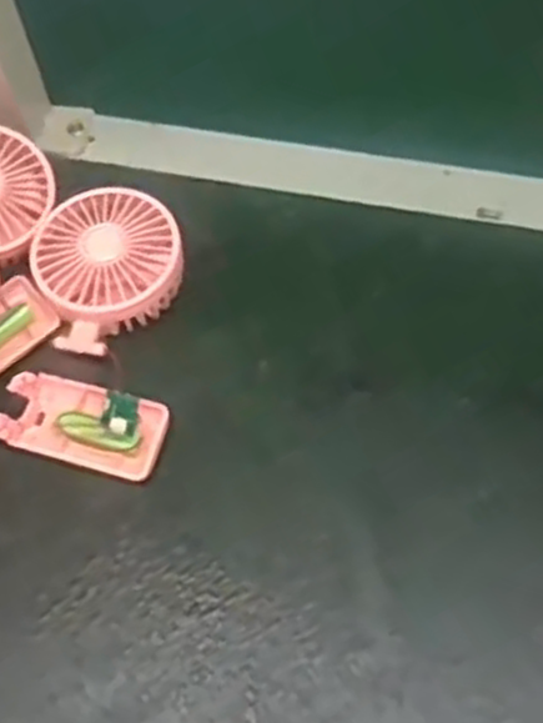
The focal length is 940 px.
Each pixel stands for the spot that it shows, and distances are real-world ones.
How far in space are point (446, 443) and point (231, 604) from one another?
0.463 feet

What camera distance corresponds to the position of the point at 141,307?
538mm

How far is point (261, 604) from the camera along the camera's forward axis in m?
0.488

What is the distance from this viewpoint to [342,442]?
0.521 meters

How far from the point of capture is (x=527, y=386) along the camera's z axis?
0.538 metres

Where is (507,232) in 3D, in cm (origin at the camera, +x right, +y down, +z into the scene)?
(14.4, -7.9, 58.1)

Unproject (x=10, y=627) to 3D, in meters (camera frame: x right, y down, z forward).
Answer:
(-0.134, 0.135, 0.487)

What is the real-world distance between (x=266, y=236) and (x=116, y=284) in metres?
0.105

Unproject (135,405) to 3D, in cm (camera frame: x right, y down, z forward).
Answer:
(-7.5, 2.4, 51.9)

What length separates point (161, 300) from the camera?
1.797 ft

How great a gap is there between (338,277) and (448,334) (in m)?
0.074

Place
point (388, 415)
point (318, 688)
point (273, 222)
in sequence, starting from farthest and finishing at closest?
point (273, 222), point (388, 415), point (318, 688)

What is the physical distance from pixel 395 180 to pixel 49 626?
0.347 metres

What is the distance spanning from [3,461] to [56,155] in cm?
22.5

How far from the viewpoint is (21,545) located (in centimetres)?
50.3

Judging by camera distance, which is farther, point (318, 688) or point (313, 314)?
point (313, 314)

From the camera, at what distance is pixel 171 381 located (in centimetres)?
54.6

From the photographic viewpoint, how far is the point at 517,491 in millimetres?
506

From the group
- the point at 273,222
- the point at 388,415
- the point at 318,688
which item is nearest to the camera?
the point at 318,688

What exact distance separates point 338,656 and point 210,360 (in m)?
0.176

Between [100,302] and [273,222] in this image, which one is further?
[273,222]

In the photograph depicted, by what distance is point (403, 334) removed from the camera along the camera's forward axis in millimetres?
556

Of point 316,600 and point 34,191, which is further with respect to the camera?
point 34,191
